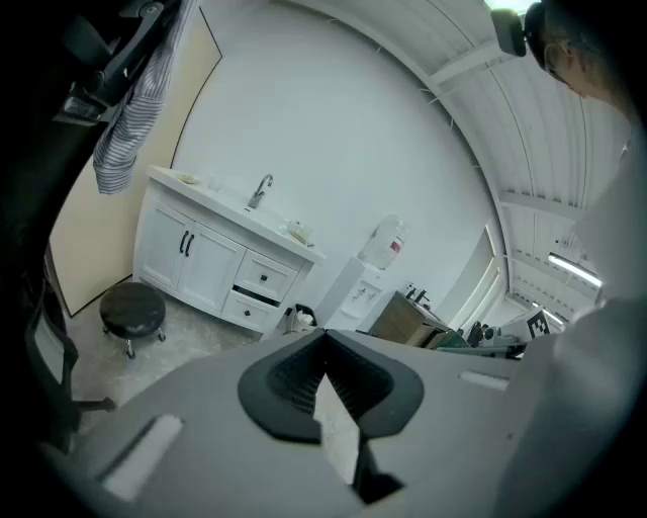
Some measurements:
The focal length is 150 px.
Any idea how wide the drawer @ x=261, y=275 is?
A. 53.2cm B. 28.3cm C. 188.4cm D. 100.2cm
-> B. 28.3cm
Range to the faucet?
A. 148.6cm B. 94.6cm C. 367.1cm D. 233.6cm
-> B. 94.6cm
